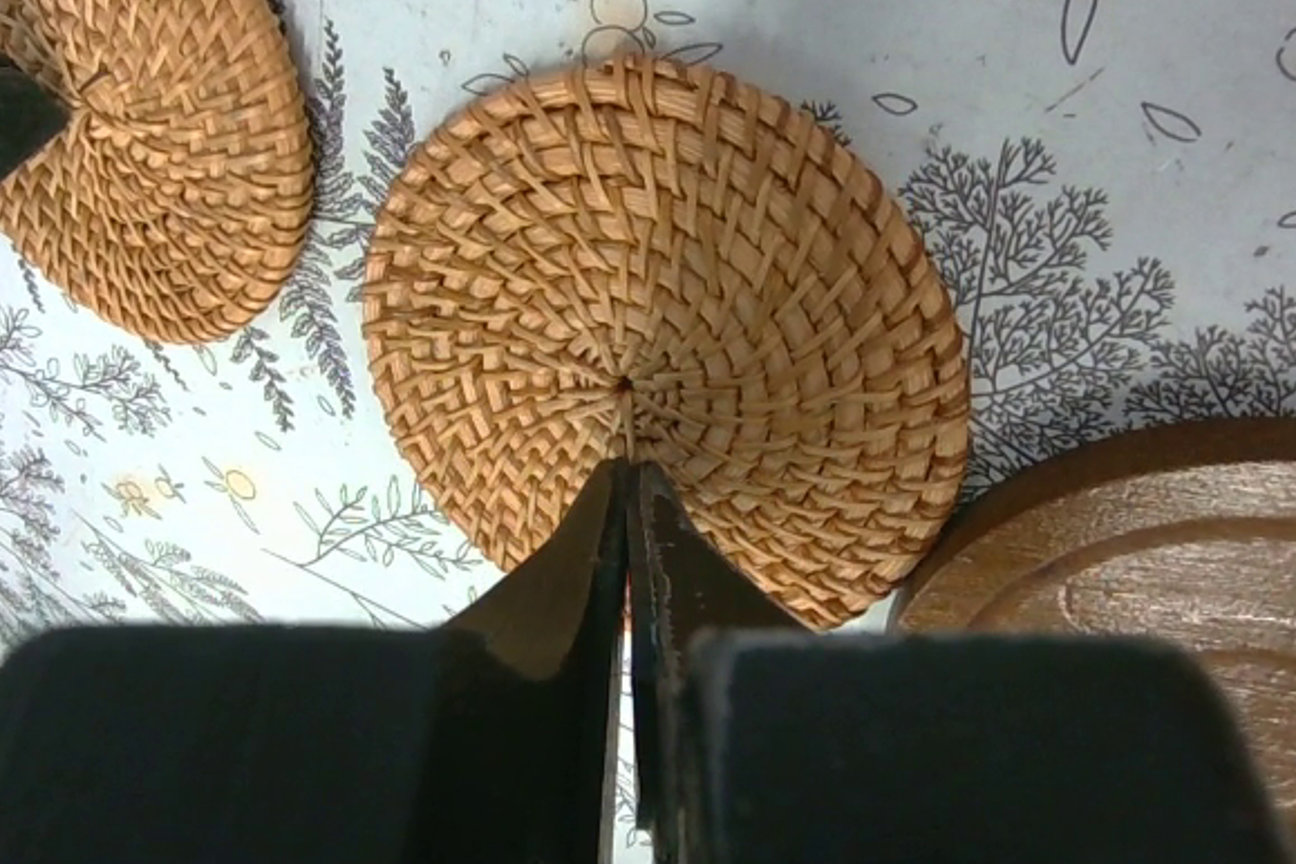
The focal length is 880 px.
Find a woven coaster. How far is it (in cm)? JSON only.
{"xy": [634, 258], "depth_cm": 13.5}
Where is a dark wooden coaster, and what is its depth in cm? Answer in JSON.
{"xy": [1191, 536], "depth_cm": 11.7}
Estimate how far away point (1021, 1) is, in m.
0.11
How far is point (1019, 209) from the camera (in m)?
0.12
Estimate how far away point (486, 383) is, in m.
0.16
